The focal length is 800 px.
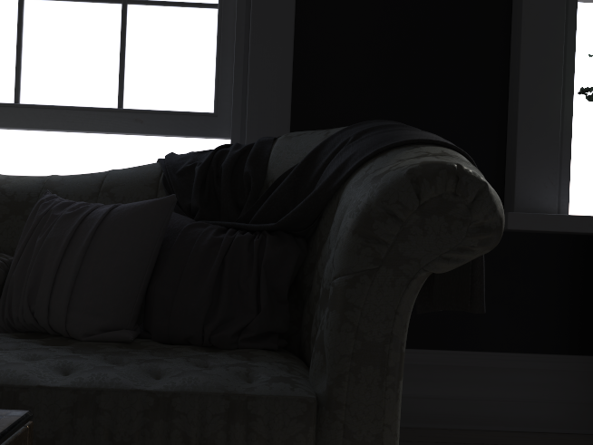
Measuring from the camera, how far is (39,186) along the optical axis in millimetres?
2761

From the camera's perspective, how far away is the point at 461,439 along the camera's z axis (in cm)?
322

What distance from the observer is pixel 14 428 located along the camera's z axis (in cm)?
74

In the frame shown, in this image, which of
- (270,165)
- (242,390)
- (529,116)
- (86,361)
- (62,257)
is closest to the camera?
(242,390)

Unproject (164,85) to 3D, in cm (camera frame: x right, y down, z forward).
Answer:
(-55, -57, 336)

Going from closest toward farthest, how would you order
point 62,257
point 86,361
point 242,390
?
point 242,390 < point 86,361 < point 62,257

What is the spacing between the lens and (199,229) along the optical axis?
7.91 feet

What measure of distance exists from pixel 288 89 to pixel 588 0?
1339 mm

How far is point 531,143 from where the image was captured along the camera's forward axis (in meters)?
3.34

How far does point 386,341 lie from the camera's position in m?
1.73

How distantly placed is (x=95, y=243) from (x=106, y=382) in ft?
2.14

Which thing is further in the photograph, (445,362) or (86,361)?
(445,362)

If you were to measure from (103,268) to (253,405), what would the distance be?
0.75 metres

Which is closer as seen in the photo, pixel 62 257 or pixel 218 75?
pixel 62 257

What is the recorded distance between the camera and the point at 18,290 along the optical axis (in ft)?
7.72

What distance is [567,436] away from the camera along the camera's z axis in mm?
3356

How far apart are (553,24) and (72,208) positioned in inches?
83.1

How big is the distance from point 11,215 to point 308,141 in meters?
1.03

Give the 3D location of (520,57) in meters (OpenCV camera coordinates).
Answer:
(0.92, -0.68, 3.35)

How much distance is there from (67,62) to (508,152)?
189cm

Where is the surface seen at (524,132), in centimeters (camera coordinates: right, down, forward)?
(93, -37, 334)

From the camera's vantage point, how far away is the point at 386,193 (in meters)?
1.76

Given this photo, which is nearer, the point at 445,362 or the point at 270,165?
the point at 270,165
